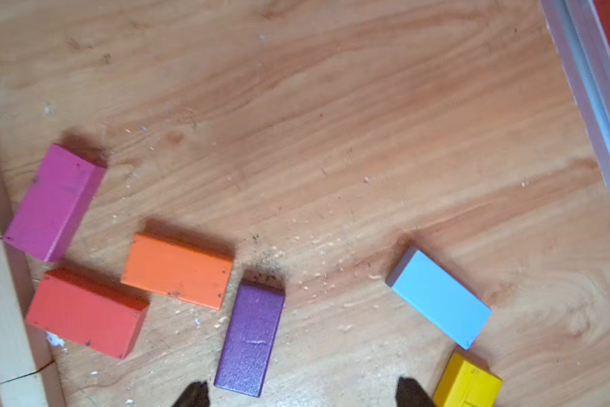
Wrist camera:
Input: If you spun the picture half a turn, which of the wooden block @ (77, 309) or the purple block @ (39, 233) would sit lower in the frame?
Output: The purple block.
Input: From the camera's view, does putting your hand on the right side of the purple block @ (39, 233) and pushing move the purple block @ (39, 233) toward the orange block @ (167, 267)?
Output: No.
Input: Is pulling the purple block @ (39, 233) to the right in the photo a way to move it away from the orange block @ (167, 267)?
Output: No.
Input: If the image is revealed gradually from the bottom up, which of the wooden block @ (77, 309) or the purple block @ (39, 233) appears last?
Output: The purple block.
